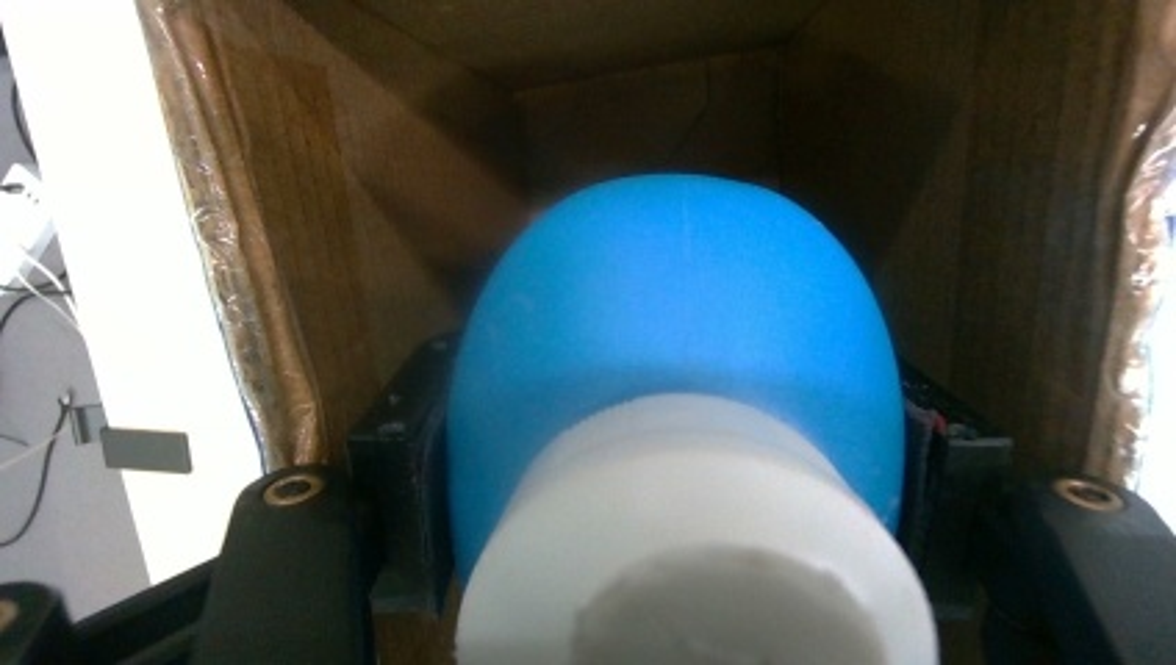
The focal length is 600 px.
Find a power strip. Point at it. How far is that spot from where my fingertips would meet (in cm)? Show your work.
Where the fingertips would meet: pixel (639, 373), depth ≈ 11.4 cm
Power strip: pixel (26, 220), depth ≈ 100.0 cm
Ahead = object depth − fingertip depth = 100.0 − 11.4 = 88.6 cm
Right of the fingertips ≈ -95.0 cm
Down from the fingertips ≈ -19.8 cm
Straight-line distance = √(ahead² + right² + down²) = √(88.6² + (-95.0)² + (-19.8)²) = 131.4 cm
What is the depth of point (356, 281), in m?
0.10
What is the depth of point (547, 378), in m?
0.07
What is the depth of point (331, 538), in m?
0.06
